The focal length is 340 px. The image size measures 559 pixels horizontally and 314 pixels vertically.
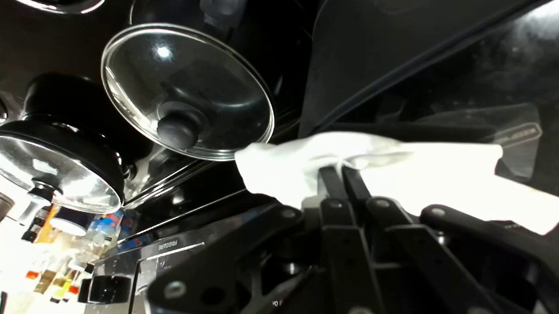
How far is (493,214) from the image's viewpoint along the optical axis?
172mm

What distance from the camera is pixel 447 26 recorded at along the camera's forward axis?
125 mm

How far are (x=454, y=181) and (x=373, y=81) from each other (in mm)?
66

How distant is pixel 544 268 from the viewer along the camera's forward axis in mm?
93

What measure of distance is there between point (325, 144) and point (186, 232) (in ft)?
1.41

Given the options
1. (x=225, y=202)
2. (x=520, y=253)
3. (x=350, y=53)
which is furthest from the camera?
(x=225, y=202)

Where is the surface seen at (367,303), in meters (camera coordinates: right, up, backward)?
(0.019, -0.031, -0.072)

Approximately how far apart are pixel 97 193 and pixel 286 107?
478 mm

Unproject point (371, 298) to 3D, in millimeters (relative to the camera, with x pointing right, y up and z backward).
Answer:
(20, -31, -73)

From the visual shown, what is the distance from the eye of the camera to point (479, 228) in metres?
0.11

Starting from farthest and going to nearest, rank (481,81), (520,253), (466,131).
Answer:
(466,131) → (481,81) → (520,253)

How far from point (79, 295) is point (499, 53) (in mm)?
879

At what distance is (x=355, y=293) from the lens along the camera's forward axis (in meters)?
0.07

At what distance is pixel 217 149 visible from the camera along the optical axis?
1.354ft

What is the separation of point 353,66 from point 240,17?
0.562 feet

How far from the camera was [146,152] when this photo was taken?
0.73 meters

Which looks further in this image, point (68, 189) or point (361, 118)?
point (68, 189)

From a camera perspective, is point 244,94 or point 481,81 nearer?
point 481,81

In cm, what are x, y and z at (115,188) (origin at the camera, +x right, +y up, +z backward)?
(-32.8, -6.2, -67.6)

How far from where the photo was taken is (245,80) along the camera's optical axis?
0.34 metres

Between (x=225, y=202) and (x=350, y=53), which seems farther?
(x=225, y=202)

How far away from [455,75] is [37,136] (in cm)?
63.9

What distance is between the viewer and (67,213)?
894 mm
